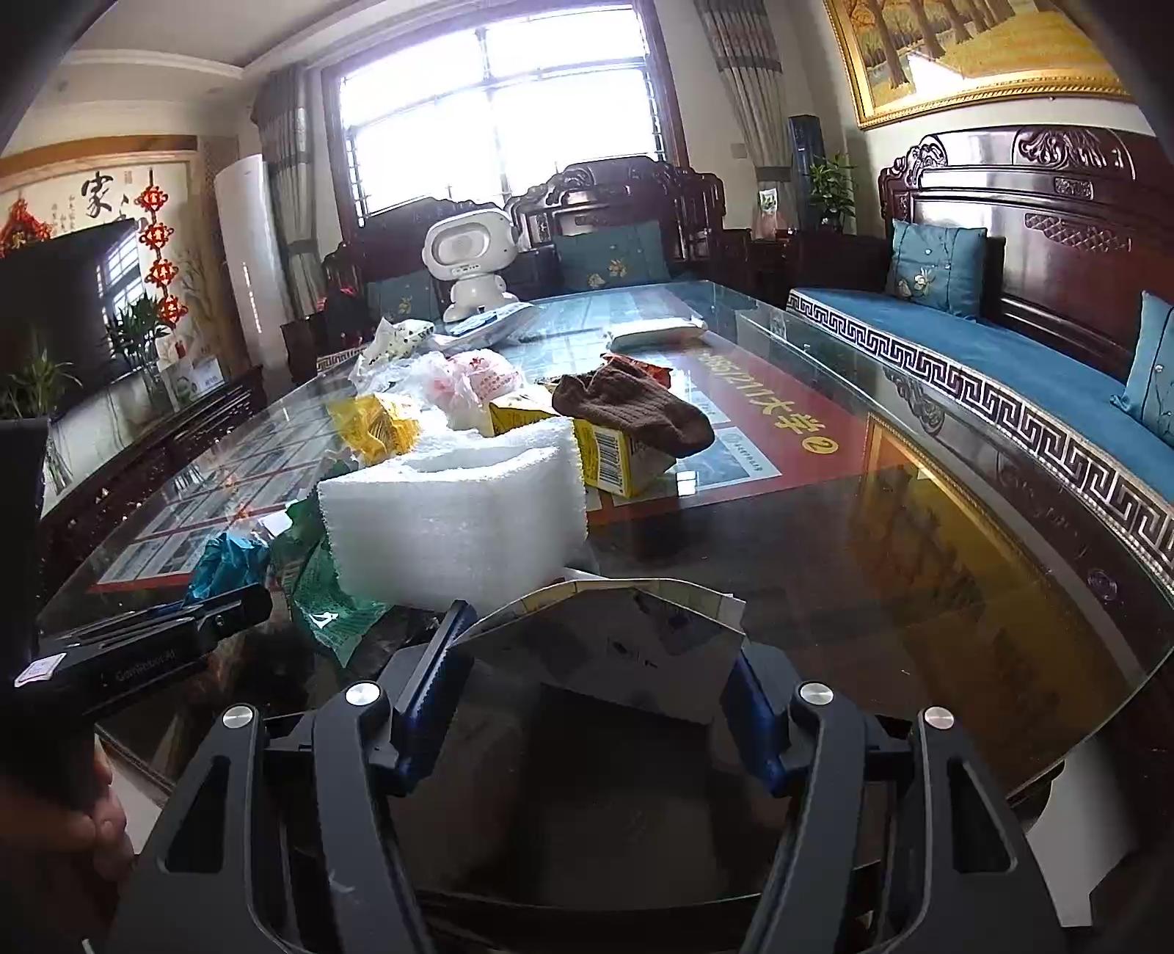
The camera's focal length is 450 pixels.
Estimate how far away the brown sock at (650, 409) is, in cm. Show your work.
Real size ≈ 9.0 cm
Opposite edges: (562, 377), (713, 433)
Apparent size = √((713 − 562)² + (433 − 377)²) = 161 px
Distance from the camera = focal length × real size / apparent size = 450 × 9.0 / 161 = 25.2 cm
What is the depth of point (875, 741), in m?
0.060
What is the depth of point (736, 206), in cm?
187.8
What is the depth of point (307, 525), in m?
0.176
